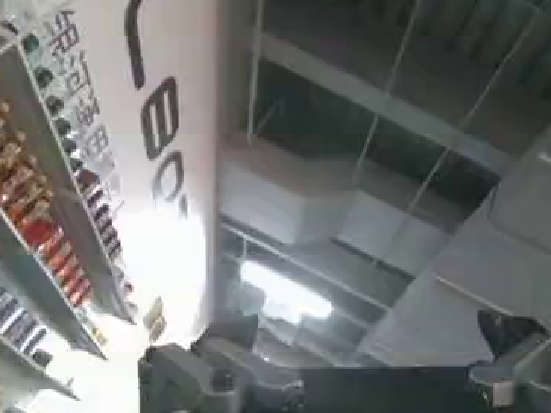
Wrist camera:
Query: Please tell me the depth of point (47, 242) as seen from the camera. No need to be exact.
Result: 268 centimeters
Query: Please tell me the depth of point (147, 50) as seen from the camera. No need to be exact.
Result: 320 centimeters
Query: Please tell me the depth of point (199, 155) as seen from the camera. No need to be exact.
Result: 511 centimeters
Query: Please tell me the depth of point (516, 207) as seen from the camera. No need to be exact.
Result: 291 centimeters
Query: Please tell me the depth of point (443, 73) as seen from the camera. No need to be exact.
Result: 375 centimeters
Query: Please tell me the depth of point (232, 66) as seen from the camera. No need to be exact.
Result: 461 centimeters
